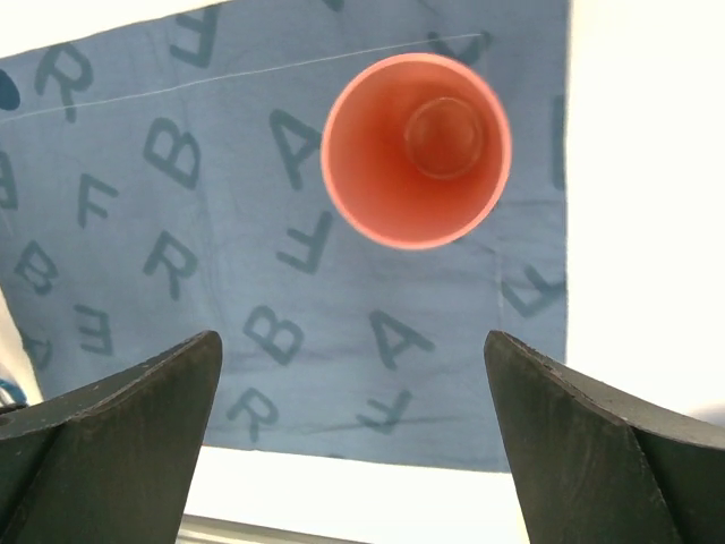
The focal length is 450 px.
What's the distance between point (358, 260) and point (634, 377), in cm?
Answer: 23.8 cm
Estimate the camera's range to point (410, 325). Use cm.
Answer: 37.6 cm
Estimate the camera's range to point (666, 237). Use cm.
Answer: 30.5 cm
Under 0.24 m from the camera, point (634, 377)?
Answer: no
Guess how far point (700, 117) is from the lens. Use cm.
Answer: 27.6 cm
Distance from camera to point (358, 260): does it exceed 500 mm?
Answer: no
